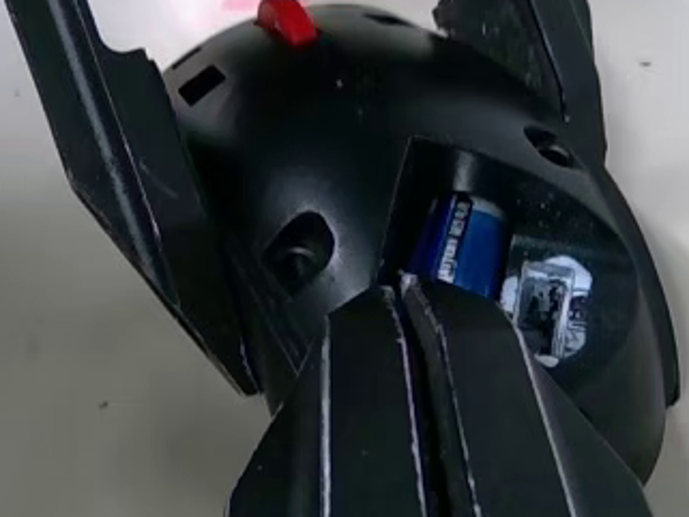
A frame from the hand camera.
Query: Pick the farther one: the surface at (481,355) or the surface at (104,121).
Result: The surface at (104,121).
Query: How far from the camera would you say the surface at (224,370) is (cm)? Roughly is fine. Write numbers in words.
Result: Eleven centimetres.
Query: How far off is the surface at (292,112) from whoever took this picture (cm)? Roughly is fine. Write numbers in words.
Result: Twelve centimetres.
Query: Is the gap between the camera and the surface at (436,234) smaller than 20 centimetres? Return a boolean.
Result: True
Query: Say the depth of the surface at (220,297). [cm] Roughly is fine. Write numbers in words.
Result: Eleven centimetres.
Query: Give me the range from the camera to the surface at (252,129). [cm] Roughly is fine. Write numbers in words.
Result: Twelve centimetres.
